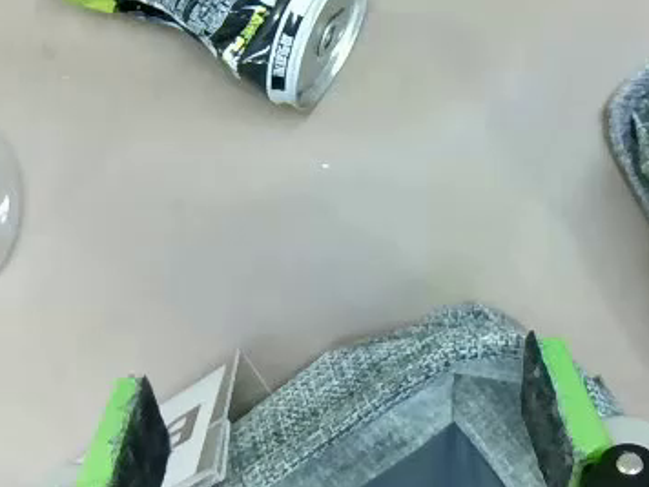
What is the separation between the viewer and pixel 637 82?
22.7 cm

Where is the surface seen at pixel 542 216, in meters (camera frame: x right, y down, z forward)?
(0.080, -0.009, 0.235)

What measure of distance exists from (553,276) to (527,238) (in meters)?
0.017

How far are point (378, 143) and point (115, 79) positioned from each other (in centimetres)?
11.1

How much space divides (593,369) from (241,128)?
0.531 ft

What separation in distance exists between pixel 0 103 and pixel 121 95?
6.1 cm

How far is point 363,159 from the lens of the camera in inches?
9.60

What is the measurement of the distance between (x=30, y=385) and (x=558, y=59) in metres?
0.253

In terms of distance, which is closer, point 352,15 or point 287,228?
point 352,15

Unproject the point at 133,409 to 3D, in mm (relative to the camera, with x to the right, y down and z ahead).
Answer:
(-37, 33, 123)

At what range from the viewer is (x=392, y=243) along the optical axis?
0.242 m

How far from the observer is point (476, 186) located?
238 mm

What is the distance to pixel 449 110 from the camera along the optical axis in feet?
0.787

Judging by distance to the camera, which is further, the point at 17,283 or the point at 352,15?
the point at 17,283

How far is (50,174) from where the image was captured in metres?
0.261

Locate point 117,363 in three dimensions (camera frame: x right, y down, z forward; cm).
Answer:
(-8.3, 4.9, 25.5)

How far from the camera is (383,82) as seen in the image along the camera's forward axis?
0.798 ft

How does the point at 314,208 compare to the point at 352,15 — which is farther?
the point at 314,208

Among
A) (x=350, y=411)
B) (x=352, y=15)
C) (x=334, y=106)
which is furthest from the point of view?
(x=334, y=106)

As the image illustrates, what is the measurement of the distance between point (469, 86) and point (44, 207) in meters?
0.179

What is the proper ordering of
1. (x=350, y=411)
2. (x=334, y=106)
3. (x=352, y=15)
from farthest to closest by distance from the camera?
(x=334, y=106) → (x=352, y=15) → (x=350, y=411)

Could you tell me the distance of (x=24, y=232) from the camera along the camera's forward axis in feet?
0.861

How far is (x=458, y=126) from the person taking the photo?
0.785ft
